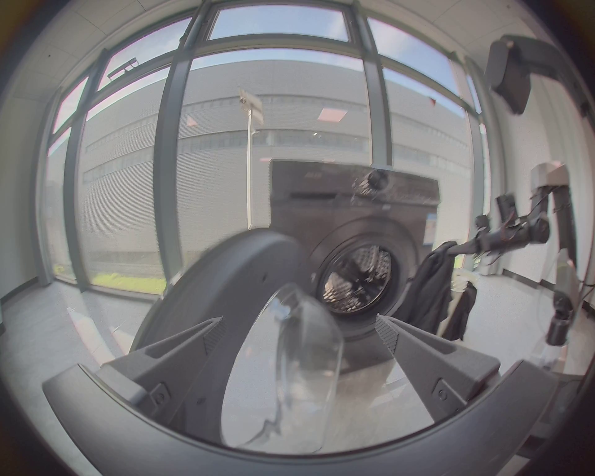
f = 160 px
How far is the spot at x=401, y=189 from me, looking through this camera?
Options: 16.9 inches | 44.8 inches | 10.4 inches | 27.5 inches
16.9 inches
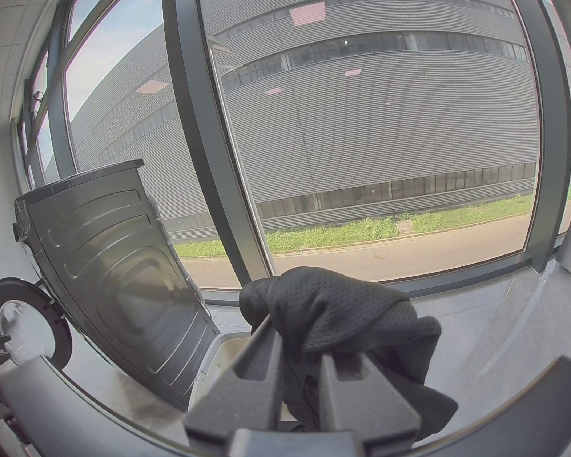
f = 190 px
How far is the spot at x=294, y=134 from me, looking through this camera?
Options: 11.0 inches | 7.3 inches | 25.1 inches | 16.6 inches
25.1 inches
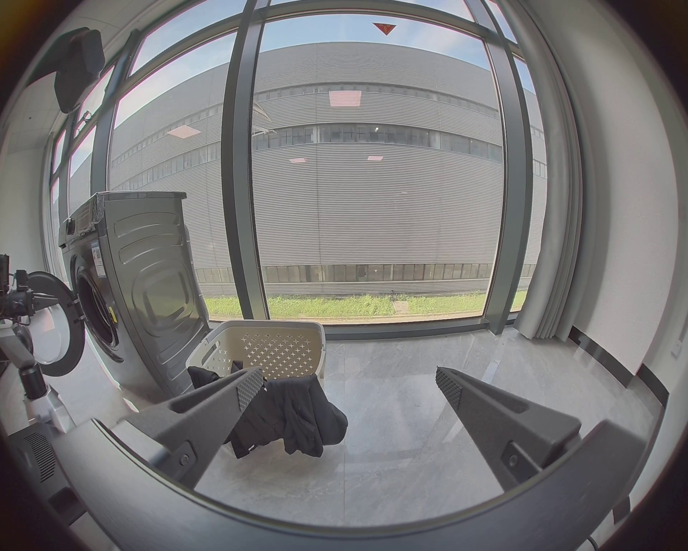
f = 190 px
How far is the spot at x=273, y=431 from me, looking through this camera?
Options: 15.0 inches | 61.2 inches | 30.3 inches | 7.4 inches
15.0 inches
